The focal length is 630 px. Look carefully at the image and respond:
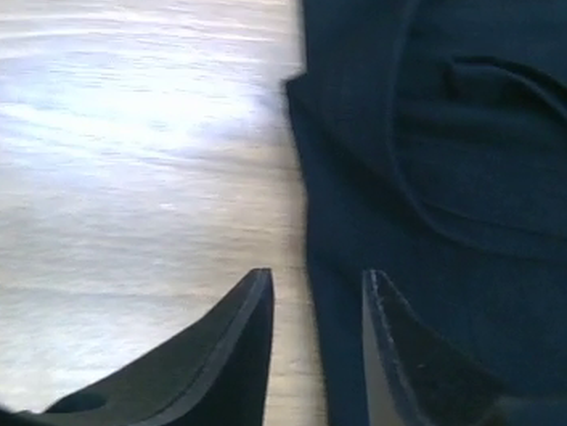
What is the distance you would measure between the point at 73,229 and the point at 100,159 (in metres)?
0.024

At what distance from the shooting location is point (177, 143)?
210mm

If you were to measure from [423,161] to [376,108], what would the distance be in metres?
0.035

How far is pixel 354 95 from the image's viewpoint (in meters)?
0.180

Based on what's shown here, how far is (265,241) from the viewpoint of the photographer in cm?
21.4

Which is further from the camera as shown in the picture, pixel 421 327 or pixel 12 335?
pixel 12 335

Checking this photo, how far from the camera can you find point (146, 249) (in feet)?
0.702

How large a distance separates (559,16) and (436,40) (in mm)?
42

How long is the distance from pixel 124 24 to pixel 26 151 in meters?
0.052

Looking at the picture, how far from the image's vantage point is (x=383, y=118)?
175mm

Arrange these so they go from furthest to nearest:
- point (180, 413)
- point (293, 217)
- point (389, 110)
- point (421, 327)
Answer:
point (293, 217) → point (389, 110) → point (421, 327) → point (180, 413)

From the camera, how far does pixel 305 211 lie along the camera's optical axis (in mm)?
208

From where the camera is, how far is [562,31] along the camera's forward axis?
7.76 inches

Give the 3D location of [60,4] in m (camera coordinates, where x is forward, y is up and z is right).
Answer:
(0.205, 0.066, -0.070)

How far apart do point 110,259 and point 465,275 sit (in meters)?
0.118

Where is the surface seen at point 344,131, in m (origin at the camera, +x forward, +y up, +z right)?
(0.185, 0.024, 0.018)

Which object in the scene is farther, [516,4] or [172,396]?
[516,4]

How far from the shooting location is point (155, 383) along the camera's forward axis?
0.085 m

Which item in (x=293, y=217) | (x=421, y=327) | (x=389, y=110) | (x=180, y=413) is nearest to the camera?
(x=180, y=413)

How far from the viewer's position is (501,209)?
204 mm

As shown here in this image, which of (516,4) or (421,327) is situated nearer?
(421,327)

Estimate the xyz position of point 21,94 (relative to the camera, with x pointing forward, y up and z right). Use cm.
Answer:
(20.8, 3.8, -8.3)

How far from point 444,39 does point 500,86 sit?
0.077 ft
